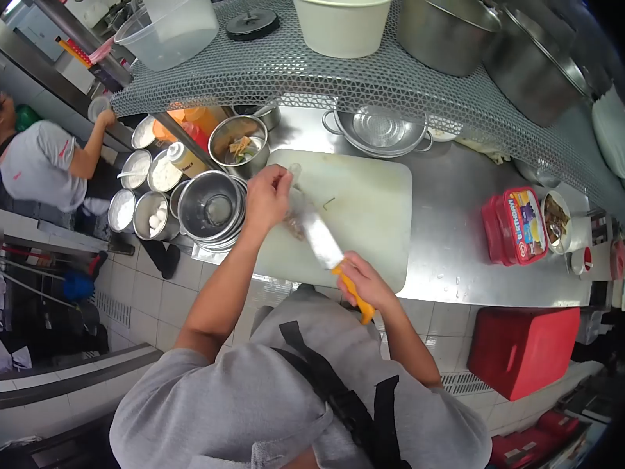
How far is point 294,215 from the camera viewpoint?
20.17 inches

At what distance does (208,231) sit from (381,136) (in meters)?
0.508

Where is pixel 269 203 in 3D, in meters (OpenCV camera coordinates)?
(-0.067, -0.049, 0.371)

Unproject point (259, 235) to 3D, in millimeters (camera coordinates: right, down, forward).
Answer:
(-82, 2, 368)

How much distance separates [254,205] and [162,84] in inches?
9.29

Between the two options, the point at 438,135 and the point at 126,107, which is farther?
the point at 438,135

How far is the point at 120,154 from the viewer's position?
1.351 m

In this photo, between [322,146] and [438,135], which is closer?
[438,135]

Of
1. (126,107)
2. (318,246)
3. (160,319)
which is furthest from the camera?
(160,319)

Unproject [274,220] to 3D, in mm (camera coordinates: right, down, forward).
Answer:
(-60, -22, 375)

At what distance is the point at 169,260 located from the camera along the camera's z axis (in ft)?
4.554

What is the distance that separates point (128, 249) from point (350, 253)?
1773 mm

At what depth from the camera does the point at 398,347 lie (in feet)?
1.321

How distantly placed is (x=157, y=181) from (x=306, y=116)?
1.750 feet

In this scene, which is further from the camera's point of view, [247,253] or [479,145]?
[479,145]

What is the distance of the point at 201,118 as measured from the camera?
57.0 centimetres

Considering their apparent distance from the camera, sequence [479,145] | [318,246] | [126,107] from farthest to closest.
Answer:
1. [479,145]
2. [318,246]
3. [126,107]

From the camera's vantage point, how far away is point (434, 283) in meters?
0.572

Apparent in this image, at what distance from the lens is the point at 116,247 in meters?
1.383

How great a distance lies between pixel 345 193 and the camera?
599 mm

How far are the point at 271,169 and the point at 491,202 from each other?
0.587m

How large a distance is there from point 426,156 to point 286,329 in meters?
0.634

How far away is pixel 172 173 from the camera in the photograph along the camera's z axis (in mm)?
650
